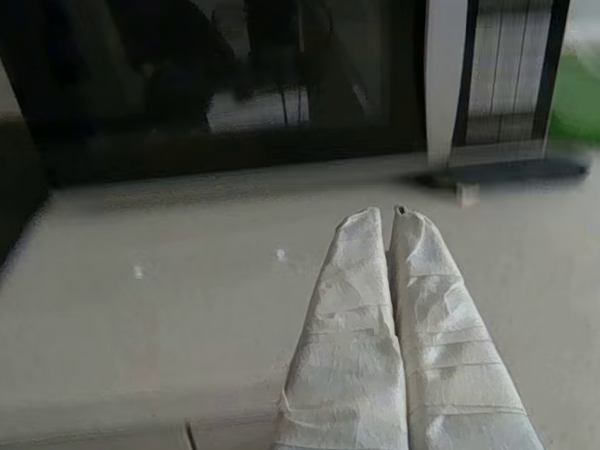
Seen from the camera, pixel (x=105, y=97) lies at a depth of 20 inches.
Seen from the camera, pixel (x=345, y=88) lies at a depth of 20 inches.
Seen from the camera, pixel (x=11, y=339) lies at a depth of 17 inches.
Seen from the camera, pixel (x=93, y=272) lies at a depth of 20 inches.
